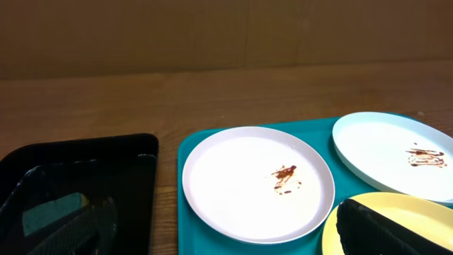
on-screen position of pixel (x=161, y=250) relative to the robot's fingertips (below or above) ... below
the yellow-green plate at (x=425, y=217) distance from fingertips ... 27 centimetres
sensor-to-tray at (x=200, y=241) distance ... 24 centimetres
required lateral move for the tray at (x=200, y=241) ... left
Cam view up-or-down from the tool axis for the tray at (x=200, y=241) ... down
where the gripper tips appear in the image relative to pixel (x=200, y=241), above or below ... above
